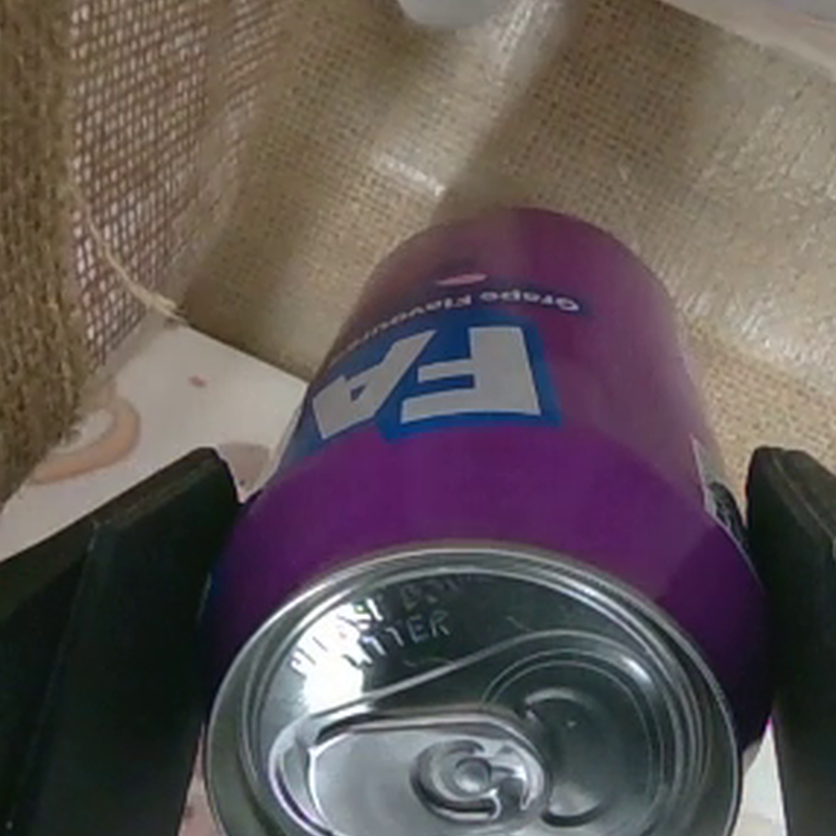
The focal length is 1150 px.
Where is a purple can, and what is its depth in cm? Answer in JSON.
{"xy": [489, 600], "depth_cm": 10.1}
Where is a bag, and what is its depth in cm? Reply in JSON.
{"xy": [144, 89], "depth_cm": 14.3}
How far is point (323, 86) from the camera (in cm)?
24.0
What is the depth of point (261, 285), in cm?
25.9
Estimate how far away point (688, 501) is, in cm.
11.5
